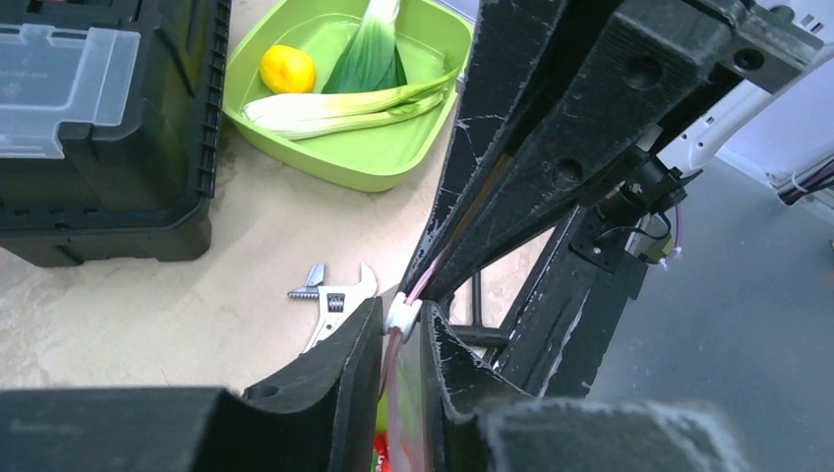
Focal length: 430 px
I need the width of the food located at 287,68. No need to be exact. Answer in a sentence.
That'd be about 72 mm.
